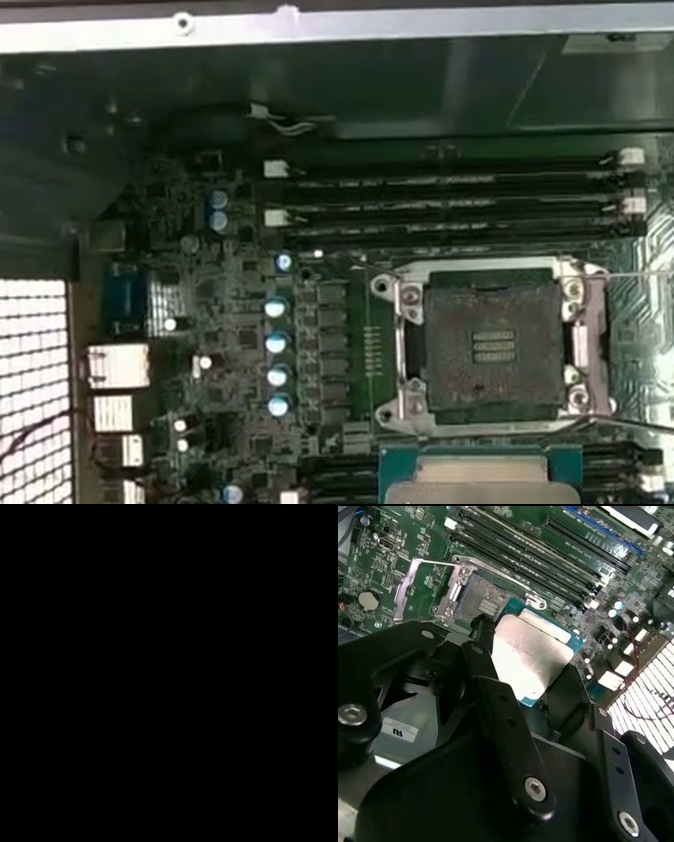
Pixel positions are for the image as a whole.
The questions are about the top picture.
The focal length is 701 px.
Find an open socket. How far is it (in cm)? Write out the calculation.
Location: (488, 345)
Opposite edges: (396, 349), (604, 342)
Apparent span = √((604 - 396)² + (349 - 342)²) = 208 px
Physical span ≈ 8.8 cm
Depth = focal length × physical span / apparent span = 701 × 8.8 / 208 = 29.7 cm
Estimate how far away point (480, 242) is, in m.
0.303
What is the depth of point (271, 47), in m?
0.157
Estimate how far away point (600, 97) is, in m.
0.256
